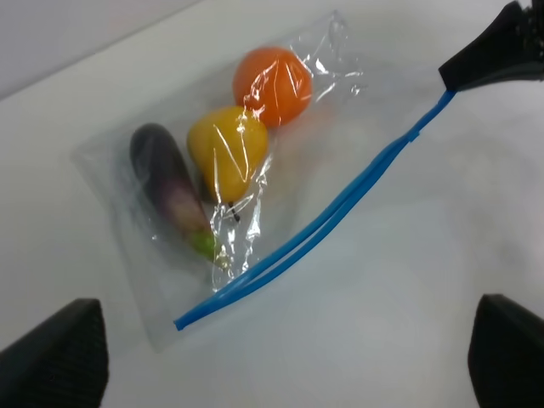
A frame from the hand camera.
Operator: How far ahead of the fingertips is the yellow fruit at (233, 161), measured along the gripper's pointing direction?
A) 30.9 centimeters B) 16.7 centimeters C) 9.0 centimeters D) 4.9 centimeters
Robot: A)
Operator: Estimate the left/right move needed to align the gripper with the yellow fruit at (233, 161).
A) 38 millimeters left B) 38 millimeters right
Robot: A)
